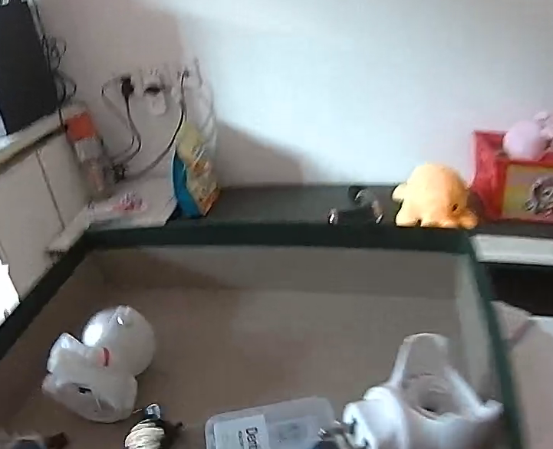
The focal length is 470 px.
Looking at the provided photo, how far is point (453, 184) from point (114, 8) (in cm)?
99.0

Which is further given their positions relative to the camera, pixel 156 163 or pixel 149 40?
pixel 156 163

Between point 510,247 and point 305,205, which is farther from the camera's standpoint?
point 305,205

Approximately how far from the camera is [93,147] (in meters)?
1.28

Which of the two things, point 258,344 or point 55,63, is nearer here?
point 258,344

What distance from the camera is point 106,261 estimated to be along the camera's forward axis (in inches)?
13.73

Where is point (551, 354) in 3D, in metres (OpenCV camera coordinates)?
(0.180, 0.069, 0.259)

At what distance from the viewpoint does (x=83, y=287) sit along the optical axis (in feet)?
1.08

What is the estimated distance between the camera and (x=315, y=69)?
1.22 m

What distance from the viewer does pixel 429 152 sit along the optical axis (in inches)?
49.97

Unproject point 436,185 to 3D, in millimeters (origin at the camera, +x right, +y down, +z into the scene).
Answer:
(358, -98, 1016)

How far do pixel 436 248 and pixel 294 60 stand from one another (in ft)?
3.34

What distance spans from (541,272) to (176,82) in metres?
1.05

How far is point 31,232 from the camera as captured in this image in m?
1.07

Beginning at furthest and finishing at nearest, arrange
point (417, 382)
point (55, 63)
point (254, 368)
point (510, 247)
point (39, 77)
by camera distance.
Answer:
point (55, 63) > point (39, 77) > point (510, 247) > point (254, 368) > point (417, 382)

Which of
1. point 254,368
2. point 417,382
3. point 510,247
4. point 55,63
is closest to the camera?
point 417,382

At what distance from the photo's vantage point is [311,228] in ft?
1.04

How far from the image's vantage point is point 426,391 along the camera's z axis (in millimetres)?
183

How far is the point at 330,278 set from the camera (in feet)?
1.07

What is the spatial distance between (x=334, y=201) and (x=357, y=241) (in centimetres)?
92.4

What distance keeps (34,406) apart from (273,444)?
6.23 inches

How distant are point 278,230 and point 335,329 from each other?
0.08 metres

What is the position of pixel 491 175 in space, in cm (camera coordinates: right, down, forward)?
(53.3, -14.2, 108.5)
